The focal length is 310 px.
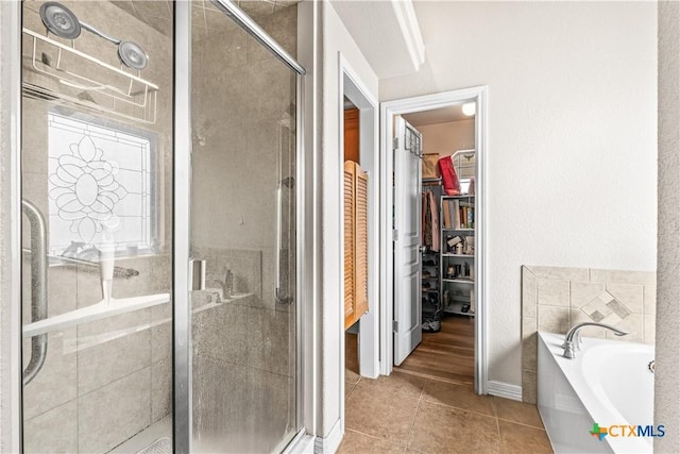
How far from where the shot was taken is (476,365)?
7.06ft

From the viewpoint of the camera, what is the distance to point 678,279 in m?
0.39

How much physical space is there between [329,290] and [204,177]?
0.85m

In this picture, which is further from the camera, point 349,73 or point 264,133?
point 349,73

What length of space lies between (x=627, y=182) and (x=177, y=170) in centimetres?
238

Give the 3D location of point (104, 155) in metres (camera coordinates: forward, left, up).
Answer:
(1.06, 0.81, 0.24)

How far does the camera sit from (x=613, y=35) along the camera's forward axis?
1864mm

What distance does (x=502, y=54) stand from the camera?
210 centimetres

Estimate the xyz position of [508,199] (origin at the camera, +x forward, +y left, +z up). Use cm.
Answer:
(210, -114, 19)

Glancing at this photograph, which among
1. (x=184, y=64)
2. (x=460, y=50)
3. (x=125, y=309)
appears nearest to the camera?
(x=184, y=64)

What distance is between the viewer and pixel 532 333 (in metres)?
2.04

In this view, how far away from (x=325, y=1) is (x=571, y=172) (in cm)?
176

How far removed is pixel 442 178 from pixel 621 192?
192cm

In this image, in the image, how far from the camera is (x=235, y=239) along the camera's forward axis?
1.22 meters

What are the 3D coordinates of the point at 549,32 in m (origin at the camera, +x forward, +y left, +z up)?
(2.00, -1.35, 1.25)

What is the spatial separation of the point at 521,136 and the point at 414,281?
4.80 feet

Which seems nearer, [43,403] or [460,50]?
[43,403]

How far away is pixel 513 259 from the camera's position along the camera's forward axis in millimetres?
2092

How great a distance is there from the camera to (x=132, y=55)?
45.7 inches

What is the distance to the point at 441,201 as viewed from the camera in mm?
3838

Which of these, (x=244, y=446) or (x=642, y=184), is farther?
(x=642, y=184)

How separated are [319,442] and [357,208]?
54.3 inches

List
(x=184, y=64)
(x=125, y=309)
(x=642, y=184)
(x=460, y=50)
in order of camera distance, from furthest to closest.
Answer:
(x=460, y=50), (x=642, y=184), (x=125, y=309), (x=184, y=64)
